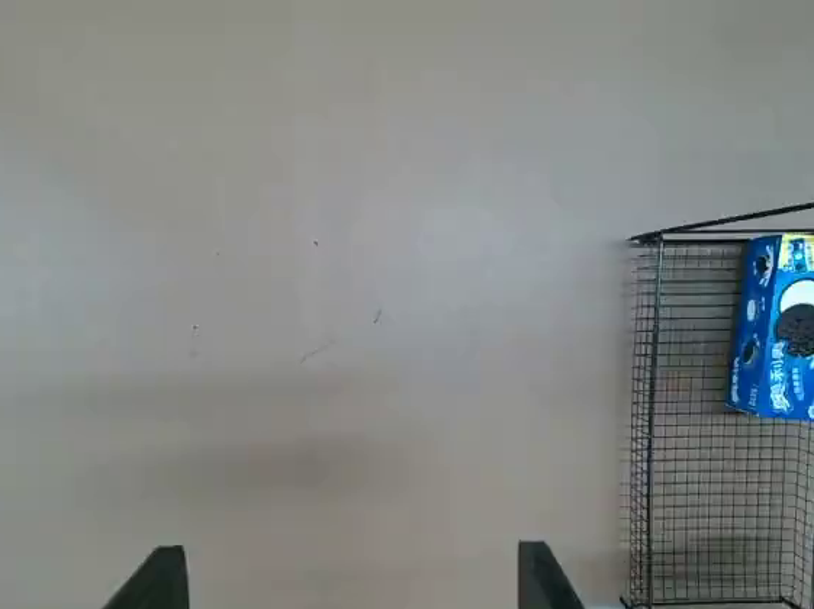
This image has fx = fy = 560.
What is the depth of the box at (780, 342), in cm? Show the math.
Real span ≈ 17.1 cm
Opposite edges: (773, 416), (792, 234)
Apparent span = √((792 - 773)² + (416 - 234)²) = 183 px
Distance = focal length · real span / apparent span = 560 · 17.1 / 183 = 52.3 cm
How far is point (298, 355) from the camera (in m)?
0.59
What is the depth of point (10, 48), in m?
0.56
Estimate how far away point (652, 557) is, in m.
0.60
